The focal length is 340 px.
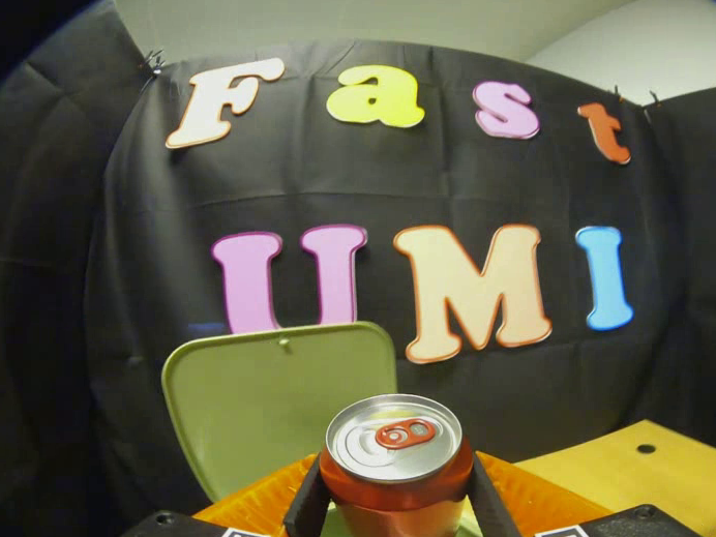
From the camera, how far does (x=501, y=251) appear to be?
652 millimetres

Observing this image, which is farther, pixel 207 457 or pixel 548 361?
pixel 548 361

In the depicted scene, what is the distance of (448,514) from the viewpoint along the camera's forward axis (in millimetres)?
92

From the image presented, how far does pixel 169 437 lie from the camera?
1.830 ft

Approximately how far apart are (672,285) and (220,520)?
1165 mm

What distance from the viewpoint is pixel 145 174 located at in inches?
24.04

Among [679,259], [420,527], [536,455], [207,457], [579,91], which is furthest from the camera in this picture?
[579,91]

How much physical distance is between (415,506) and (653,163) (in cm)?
130.9

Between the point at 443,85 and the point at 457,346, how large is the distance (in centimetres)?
73.9

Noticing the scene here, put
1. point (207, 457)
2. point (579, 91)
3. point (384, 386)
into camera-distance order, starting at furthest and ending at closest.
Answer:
1. point (579, 91)
2. point (384, 386)
3. point (207, 457)

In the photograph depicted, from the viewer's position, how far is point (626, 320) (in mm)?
639

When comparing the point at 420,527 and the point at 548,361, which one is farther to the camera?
the point at 548,361

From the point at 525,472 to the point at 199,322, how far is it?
630 mm

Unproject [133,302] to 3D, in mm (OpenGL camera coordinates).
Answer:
(-487, -64, -584)

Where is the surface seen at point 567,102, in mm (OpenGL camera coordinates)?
(614, 620, -746)

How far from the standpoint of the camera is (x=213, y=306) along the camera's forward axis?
1.951ft

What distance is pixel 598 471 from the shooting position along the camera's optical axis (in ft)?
1.480

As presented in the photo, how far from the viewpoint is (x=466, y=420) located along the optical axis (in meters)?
0.600

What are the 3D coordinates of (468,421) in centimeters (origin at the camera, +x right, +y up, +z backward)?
(23.0, -37.0, -59.9)

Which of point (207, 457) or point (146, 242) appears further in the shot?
point (146, 242)

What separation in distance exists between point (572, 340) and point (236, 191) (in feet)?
2.732

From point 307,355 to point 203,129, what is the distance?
674 mm

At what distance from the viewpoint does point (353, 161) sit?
653mm
